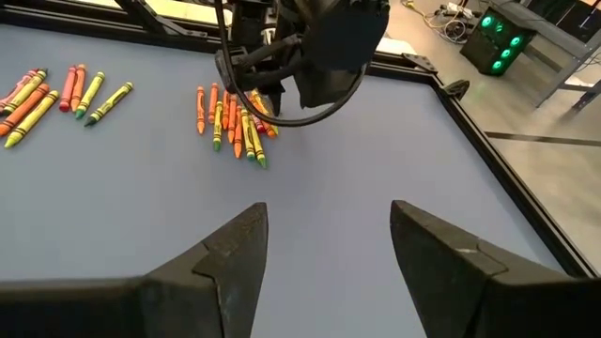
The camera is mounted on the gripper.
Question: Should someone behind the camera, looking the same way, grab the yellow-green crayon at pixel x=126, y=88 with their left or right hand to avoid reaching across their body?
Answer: left

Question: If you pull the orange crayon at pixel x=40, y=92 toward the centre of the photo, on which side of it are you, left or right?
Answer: right

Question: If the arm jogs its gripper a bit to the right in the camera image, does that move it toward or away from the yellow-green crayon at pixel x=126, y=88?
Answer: away from

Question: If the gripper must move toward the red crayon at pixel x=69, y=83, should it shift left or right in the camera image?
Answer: left

